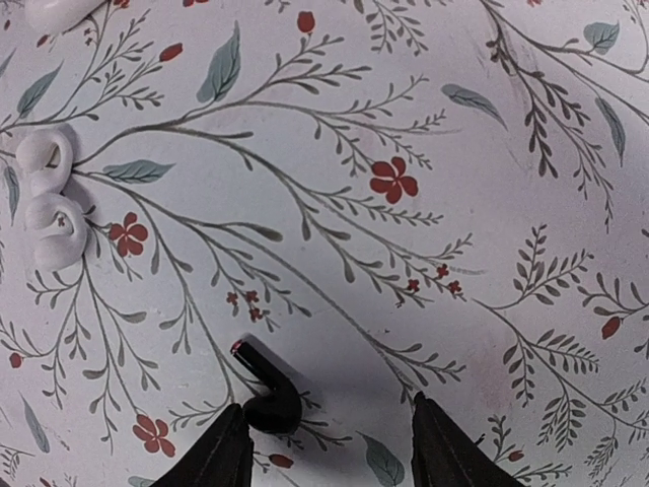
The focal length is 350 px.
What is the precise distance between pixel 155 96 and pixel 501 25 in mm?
127

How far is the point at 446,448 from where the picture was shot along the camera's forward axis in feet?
0.215

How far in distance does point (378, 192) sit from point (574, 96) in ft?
0.285

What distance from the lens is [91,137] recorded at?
104 millimetres

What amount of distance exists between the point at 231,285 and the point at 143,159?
0.052m

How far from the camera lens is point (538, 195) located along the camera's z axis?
0.099 metres

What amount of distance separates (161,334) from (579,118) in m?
0.166

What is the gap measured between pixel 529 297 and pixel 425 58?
0.086m

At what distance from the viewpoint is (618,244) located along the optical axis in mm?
98

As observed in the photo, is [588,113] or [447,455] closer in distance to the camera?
[447,455]

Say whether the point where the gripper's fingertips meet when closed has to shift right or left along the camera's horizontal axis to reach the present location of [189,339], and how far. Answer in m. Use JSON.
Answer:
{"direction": "left", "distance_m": 0.045}

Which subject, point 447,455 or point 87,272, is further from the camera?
point 87,272

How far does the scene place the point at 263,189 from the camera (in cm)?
10.2

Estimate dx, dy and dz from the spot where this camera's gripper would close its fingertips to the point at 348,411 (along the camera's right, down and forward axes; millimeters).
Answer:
(6, 2, 8)

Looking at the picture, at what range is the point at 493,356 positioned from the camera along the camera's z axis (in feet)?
0.326

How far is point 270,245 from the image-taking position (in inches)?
4.01

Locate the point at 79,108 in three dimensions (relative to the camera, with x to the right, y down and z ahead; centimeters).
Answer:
(-9.6, -5.2, 10.4)

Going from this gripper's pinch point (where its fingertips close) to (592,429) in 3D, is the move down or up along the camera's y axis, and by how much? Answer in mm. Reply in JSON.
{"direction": "down", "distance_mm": 25}

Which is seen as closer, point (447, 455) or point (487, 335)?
point (447, 455)

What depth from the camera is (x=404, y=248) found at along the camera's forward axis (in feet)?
0.330

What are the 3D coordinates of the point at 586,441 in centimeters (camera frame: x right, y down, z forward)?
(10.7, 8.3, 9.8)

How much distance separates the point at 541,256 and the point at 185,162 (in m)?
0.120

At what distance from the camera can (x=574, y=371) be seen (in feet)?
0.322

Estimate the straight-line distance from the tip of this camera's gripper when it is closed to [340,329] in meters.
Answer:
0.027

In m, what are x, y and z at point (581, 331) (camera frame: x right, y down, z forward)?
(0.092, 0.032, 0.098)
